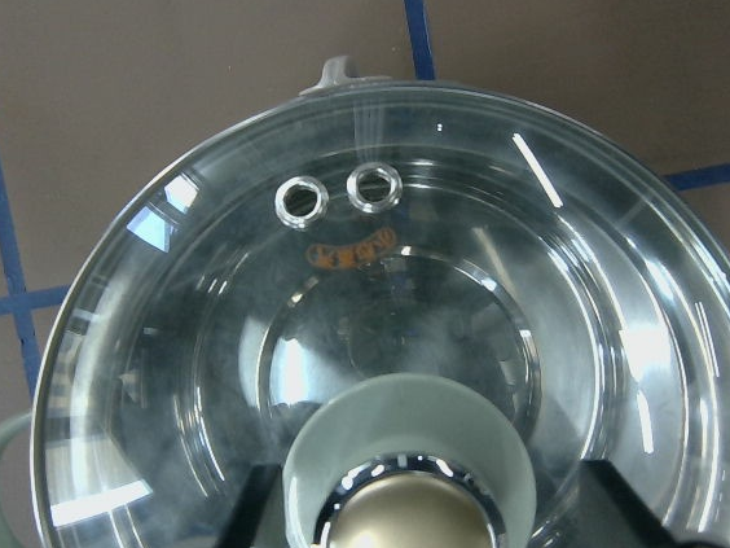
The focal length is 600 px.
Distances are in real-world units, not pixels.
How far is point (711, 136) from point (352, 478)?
0.275 meters

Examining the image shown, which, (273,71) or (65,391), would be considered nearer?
(65,391)

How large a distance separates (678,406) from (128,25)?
12.47 inches

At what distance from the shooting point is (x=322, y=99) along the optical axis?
0.187 metres

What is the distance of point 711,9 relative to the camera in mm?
303

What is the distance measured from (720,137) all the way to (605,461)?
0.241 metres

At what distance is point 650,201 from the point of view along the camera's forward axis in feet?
0.595

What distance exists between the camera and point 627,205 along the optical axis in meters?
0.187

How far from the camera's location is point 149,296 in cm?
20.4

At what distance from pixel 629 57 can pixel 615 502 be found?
0.260m

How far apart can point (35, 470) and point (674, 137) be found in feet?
1.053

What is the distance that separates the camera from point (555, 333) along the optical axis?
0.233 meters

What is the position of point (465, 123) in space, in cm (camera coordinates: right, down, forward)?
(3.2, -4.8, 18.9)

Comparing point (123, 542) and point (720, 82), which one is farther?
point (720, 82)

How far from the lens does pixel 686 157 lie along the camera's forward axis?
31.0 centimetres

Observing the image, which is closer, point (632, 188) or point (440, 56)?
point (632, 188)

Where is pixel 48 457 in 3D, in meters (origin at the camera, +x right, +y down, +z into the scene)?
(-0.099, 0.058, 0.193)

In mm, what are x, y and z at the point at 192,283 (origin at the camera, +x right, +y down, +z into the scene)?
(-61, 3, 213)

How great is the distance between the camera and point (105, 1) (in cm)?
32.0

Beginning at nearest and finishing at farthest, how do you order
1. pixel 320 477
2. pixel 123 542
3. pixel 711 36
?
pixel 320 477 → pixel 123 542 → pixel 711 36

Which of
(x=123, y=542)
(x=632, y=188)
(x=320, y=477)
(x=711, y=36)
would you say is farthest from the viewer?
(x=711, y=36)

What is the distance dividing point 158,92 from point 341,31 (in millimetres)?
103

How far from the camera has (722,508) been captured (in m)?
0.192
